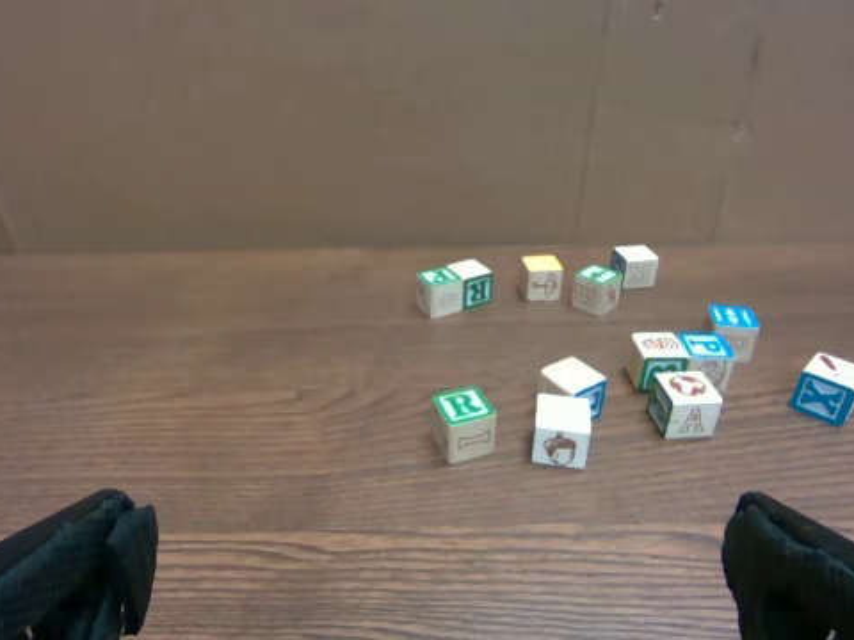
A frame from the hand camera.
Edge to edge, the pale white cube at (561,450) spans 1in.
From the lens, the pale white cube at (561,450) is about 13in away.
